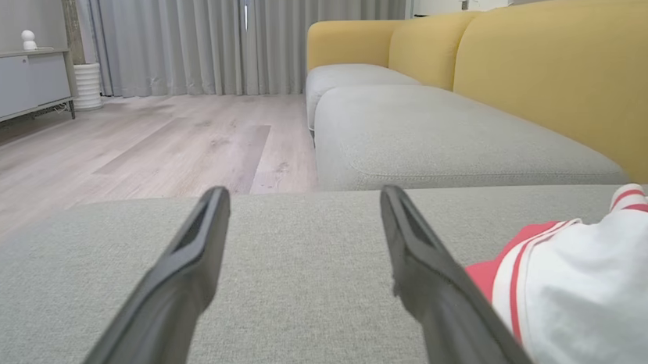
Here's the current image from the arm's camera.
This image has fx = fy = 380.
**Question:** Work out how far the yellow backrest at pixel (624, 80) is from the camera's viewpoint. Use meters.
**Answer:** roughly 0.79 metres

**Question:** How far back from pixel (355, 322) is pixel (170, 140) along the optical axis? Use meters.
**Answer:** roughly 1.87 metres

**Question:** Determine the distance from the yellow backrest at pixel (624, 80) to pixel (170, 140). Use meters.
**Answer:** roughly 2.02 metres

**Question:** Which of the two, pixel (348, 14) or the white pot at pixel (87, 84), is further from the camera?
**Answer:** pixel (348, 14)

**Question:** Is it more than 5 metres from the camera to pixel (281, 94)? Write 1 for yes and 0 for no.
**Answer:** 0

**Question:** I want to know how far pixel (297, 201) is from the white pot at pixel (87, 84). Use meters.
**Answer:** roughly 3.16 metres

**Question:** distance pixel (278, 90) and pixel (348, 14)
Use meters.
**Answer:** roughly 0.98 metres

